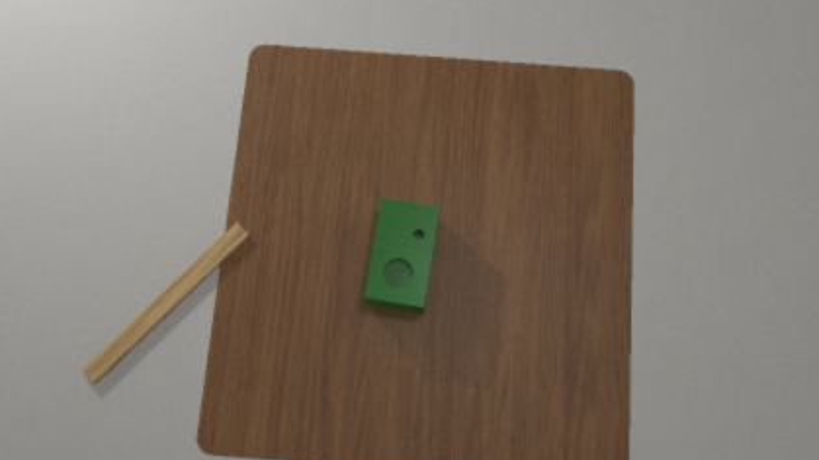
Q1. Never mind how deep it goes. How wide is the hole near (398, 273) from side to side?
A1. approx. 22 mm

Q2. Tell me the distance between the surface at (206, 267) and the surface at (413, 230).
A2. approx. 164 mm

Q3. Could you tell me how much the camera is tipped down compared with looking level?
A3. approx. 77°

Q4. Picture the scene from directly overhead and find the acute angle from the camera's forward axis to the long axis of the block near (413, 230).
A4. approx. 11°

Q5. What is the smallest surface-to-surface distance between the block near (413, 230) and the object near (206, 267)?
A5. approx. 100 mm

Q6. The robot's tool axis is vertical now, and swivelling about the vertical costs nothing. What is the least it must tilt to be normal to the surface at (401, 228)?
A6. approx. 0°

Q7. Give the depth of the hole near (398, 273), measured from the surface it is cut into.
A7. approx. 7 mm

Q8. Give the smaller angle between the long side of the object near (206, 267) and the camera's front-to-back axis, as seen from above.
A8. approx. 45°

